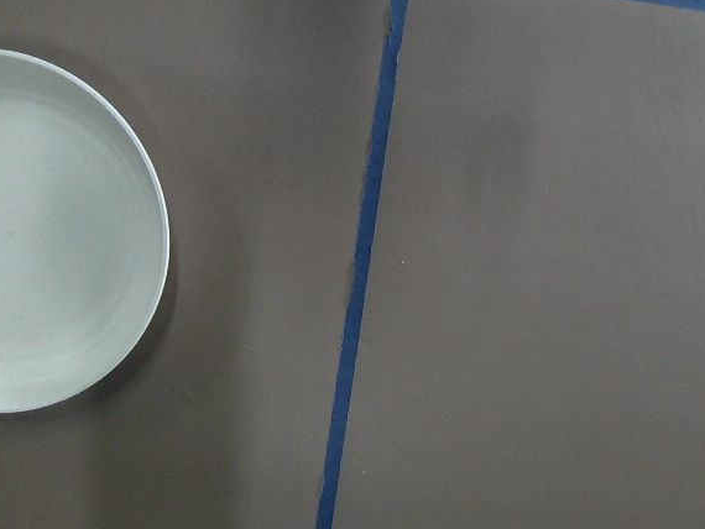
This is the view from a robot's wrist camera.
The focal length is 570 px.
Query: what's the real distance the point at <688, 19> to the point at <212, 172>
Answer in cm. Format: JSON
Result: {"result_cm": 29.3}
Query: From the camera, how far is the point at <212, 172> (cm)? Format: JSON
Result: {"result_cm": 34.0}
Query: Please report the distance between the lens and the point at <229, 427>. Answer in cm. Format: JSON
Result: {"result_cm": 35.7}
